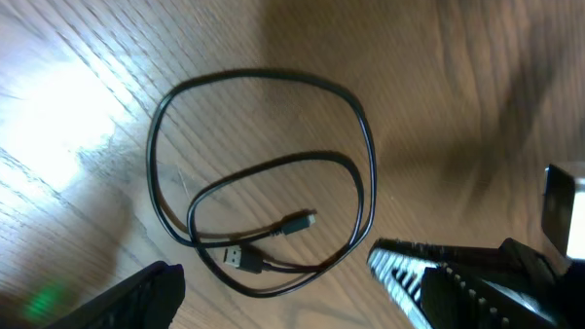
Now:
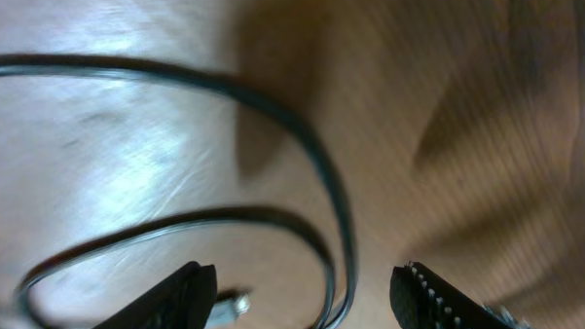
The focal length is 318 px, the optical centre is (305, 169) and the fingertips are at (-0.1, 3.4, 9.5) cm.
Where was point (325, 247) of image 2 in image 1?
[360, 173]
